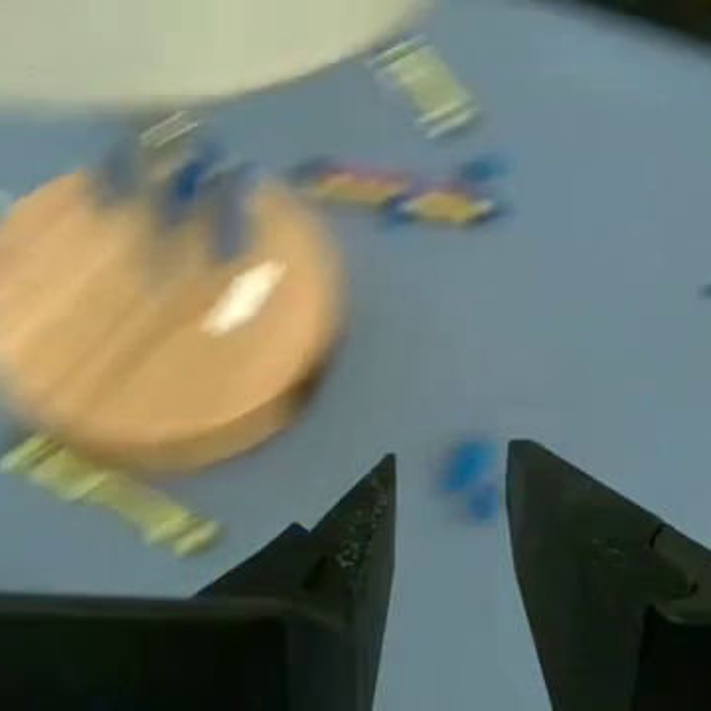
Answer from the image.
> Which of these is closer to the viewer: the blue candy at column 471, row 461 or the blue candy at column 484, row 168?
That's the blue candy at column 471, row 461.
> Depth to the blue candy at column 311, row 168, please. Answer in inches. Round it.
14in, roughly.
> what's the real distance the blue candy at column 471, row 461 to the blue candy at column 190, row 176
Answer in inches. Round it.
Estimated: 6in.
